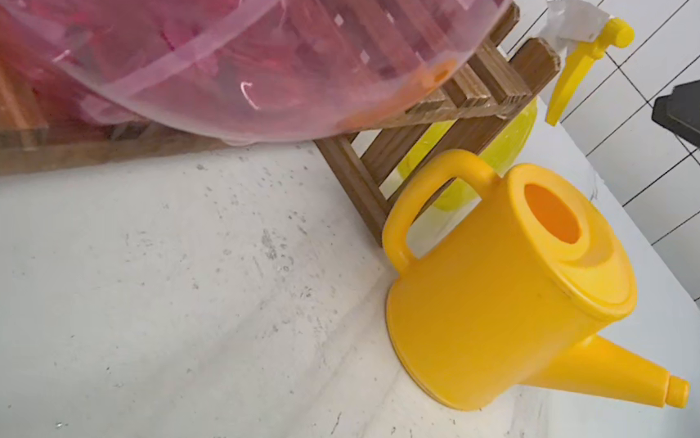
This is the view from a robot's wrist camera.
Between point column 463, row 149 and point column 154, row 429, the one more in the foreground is point column 154, row 429.
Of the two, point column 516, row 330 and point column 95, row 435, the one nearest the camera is point column 95, row 435.
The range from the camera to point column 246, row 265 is 31.4 cm.
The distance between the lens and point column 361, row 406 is 31.2 cm.
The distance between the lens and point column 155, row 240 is 28.8 cm.
